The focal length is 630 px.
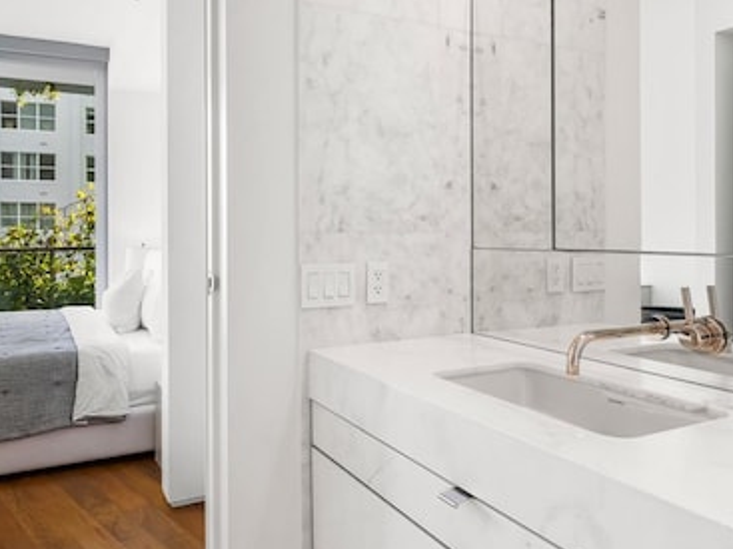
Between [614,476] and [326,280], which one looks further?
[326,280]

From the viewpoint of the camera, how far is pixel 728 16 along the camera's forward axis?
131cm

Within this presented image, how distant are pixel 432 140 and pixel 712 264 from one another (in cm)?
69

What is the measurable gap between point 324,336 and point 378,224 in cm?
31

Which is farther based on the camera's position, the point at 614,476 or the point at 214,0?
the point at 214,0

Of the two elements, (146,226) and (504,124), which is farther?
(146,226)

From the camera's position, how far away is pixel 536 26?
1644 millimetres

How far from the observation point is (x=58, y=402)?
282 centimetres

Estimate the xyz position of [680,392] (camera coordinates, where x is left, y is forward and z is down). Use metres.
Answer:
(-0.56, 1.24, 0.21)

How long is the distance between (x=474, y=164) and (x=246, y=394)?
2.82 feet

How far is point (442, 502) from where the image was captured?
3.58 feet

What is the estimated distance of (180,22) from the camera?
7.87 feet

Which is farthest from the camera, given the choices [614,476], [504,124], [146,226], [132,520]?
[146,226]

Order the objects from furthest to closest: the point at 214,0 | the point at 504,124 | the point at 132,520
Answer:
the point at 132,520 > the point at 504,124 > the point at 214,0

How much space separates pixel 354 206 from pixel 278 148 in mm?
240

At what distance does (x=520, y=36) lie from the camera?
1663 millimetres

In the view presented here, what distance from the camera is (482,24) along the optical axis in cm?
171

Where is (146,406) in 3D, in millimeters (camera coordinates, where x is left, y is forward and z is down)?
(1119, 3113, 667)

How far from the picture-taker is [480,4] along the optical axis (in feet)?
5.62

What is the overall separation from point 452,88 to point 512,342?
2.24 ft

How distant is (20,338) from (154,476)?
106cm

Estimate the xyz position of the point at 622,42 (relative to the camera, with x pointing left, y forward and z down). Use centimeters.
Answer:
(-57, 150, -53)

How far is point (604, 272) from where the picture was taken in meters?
1.55
